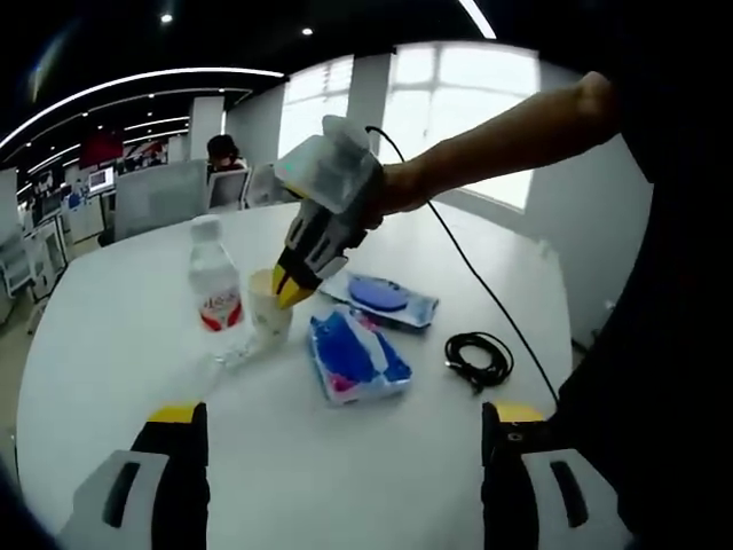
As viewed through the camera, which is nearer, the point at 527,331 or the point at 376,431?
the point at 376,431

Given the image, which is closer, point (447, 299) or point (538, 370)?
point (538, 370)

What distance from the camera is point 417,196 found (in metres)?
0.24

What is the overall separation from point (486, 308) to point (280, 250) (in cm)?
48.8

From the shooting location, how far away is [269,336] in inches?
11.70

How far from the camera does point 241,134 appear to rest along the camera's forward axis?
173.17 inches

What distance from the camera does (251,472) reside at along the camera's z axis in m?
0.17

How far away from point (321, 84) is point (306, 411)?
4.11 m

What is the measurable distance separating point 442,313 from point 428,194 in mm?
236

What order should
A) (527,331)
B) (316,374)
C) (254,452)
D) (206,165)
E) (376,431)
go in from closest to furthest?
(254,452), (376,431), (316,374), (527,331), (206,165)

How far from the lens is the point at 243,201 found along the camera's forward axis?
1743 millimetres

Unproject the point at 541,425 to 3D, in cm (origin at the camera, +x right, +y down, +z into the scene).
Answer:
(7.4, 5.4, 6.5)

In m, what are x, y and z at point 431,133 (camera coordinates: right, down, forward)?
(0.775, -1.628, 2.041)

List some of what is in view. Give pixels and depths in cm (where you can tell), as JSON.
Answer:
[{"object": "paper cup", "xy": [269, 307], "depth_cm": 27.8}, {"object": "round white table", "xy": [138, 344]}, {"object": "water bottle", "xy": [214, 281]}]

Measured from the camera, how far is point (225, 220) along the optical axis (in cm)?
77.5

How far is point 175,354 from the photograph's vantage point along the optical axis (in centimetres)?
26.5

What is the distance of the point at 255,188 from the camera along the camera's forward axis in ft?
5.95

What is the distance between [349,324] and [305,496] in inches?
8.30
